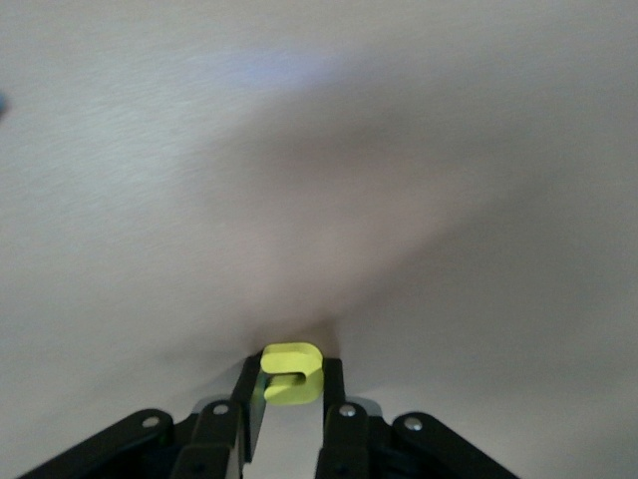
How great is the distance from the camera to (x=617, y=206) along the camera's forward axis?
143mm

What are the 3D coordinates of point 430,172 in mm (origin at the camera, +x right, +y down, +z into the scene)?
(39, -25, 138)

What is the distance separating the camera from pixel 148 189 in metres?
0.137

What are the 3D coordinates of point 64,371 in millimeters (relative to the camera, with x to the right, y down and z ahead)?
(-105, 53, 156)

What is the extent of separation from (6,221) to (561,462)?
253mm

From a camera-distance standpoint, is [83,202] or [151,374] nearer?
[83,202]

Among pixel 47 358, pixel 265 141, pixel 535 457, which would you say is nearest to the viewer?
pixel 265 141

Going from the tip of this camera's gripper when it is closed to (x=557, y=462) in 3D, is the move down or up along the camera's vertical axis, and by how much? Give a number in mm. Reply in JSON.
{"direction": "down", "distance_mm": 42}

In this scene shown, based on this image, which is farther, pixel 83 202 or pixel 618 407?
pixel 618 407

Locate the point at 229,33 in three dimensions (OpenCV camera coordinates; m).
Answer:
(-0.030, -0.067, 0.124)

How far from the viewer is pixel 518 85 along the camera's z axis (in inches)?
5.14

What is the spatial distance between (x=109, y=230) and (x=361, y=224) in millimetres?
93

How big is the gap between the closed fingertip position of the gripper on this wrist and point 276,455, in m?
0.038

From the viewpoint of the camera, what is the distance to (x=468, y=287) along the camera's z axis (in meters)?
0.151

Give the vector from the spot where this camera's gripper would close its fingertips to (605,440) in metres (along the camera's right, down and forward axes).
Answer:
(0.139, 0.031, 0.010)

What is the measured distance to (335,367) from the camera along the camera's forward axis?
0.482 ft

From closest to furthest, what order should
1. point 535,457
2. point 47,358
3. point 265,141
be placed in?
point 265,141 → point 47,358 → point 535,457

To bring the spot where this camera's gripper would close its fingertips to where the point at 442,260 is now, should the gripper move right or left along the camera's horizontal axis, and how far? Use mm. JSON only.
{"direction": "right", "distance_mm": 57}

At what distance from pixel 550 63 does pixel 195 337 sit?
16.3cm

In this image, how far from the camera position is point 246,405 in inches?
4.91

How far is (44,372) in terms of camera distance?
156 millimetres

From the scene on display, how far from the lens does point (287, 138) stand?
0.134m

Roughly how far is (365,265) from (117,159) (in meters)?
0.097

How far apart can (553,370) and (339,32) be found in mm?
159

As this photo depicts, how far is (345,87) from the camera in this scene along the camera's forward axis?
0.130 m

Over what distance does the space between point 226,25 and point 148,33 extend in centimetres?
2.6

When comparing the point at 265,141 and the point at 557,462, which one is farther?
the point at 557,462
